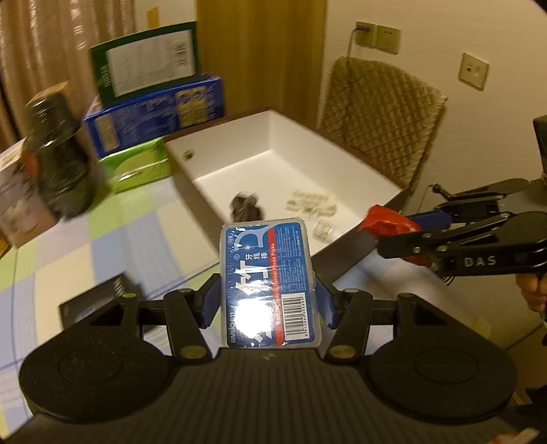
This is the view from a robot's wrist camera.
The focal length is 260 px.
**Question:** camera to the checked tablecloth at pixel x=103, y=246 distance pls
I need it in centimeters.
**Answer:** 39.1 centimeters

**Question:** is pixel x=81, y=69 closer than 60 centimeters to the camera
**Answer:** no

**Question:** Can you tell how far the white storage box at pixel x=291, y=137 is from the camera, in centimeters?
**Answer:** 50.8 centimeters

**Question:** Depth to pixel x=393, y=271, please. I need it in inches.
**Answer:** 14.2 inches

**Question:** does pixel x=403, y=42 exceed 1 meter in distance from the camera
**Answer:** no

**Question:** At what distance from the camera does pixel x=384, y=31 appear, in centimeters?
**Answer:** 59.7 centimeters

